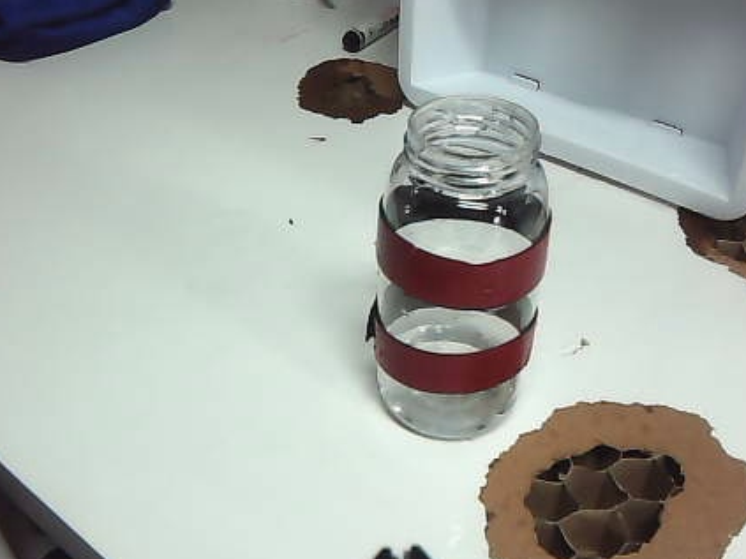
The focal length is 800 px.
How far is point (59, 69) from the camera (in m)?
0.608
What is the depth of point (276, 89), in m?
0.590
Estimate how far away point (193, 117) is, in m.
0.554
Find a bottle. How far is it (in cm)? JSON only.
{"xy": [464, 208], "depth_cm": 26.9}
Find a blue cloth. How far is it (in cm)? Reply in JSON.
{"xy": [64, 6], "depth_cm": 63.0}
